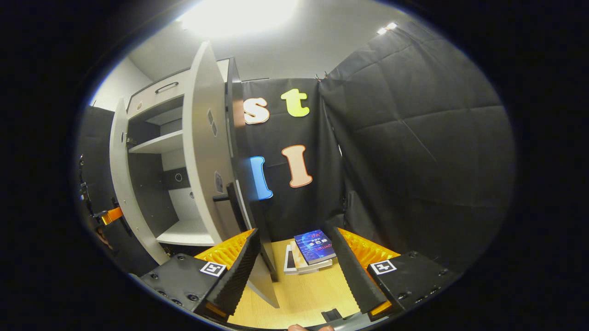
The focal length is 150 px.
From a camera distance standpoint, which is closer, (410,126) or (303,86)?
(410,126)

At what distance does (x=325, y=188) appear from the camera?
103.6 cm

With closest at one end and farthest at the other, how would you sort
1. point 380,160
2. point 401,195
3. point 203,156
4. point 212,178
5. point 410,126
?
point 203,156 < point 212,178 < point 410,126 < point 401,195 < point 380,160

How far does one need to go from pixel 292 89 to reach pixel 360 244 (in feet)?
3.902

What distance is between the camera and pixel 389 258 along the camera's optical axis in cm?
7.4

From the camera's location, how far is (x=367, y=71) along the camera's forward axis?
58.0 centimetres

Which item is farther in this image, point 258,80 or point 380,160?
point 258,80

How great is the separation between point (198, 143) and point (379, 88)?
2.577ft

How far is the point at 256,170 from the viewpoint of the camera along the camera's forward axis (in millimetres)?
878

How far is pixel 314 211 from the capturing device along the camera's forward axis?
1021 mm

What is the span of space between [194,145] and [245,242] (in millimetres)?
142

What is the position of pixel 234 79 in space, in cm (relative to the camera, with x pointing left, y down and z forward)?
(21.4, -35.4, 40.0)

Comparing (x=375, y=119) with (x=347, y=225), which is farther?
(x=347, y=225)

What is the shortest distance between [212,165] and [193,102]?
11.8cm

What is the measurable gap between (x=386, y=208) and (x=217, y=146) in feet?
2.758

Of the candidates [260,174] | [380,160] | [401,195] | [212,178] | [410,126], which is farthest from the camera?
[260,174]

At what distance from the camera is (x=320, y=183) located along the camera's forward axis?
103.9cm

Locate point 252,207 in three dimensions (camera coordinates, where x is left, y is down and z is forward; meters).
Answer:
(0.142, 0.144, 0.465)

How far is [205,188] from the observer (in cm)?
17.2

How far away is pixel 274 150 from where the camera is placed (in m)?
0.945

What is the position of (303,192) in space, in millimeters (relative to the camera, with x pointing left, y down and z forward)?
(-55, 182, 998)

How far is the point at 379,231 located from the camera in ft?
2.453

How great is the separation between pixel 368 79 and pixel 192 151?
2.816 feet
